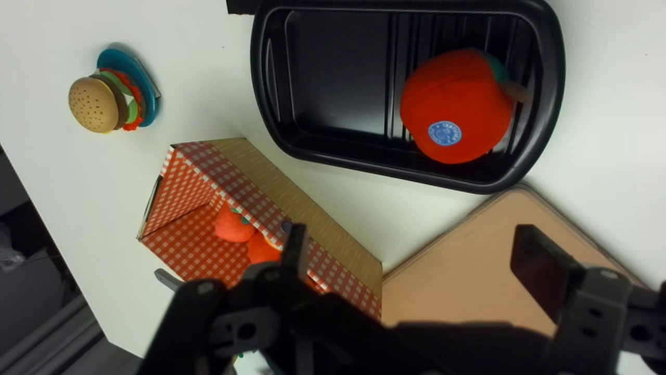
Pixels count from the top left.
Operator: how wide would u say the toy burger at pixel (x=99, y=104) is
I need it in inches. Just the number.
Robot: 3.9
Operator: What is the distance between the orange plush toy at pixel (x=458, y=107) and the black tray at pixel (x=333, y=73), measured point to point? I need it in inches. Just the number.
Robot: 5.9
